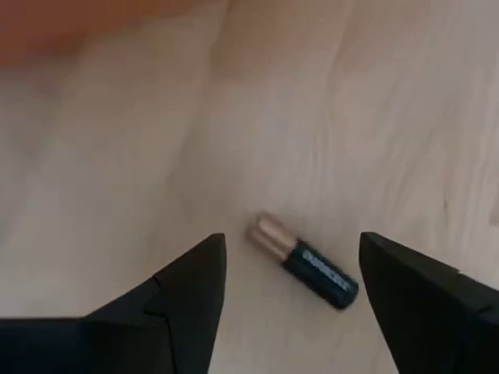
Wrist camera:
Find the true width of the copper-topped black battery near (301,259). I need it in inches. 0.5 in
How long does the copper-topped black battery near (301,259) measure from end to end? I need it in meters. 0.049 m
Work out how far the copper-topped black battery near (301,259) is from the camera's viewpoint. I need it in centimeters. 12.8 cm
